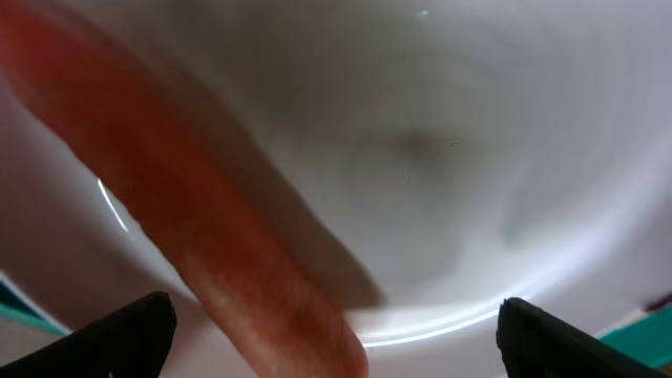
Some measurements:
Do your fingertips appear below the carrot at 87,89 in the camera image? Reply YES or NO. YES
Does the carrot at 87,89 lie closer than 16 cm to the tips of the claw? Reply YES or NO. YES
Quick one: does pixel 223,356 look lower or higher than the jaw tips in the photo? lower
